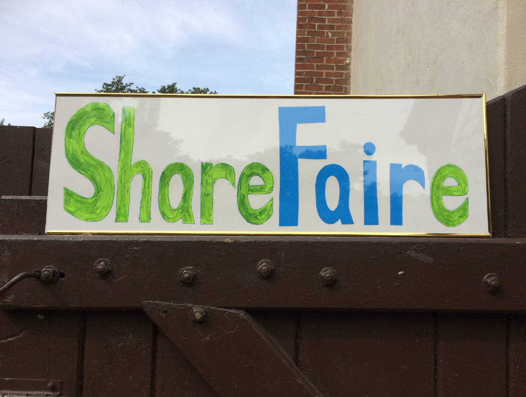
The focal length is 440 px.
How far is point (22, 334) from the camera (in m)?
0.913
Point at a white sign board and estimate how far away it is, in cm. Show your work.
Position in the image: (270, 166)
Edges: (52, 166), (484, 166)
Apparent size = 484 - 52 = 432 px
Actual size ≈ 90.3 cm
Depth = focal length * actual size / apparent size = 440 * 90.3 / 432 = 92.0 cm
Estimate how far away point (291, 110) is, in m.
0.930
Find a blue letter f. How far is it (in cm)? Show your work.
Position in the image: (293, 156)
Edges: (285, 225), (302, 107)
Apparent size = sqrt((302 - 285)^2 + (225 - 107)^2) = 119 px
Actual size ≈ 25.0 cm
Depth = focal length * actual size / apparent size = 440 * 25.0 / 119 = 92.4 cm
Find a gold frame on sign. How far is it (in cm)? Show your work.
Position in the image: (276, 234)
Edges: (49, 231), (487, 162)
Apparent size = sqrt((487 - 49)^2 + (231 - 162)^2) = 443 px
Actual size ≈ 91.0 cm
Depth = focal length * actual size / apparent size = 440 * 91.0 / 443 = 90.4 cm
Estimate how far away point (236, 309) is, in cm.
88.2
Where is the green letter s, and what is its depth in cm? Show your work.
Position in the image: (89, 163)
Edges: (88, 103), (89, 221)
Apparent size = sqrt((89 - 88)^2 + (221 - 103)^2) = 118 px
Actual size ≈ 24.6 cm
Depth = focal length * actual size / apparent size = 440 * 24.6 / 118 = 91.7 cm
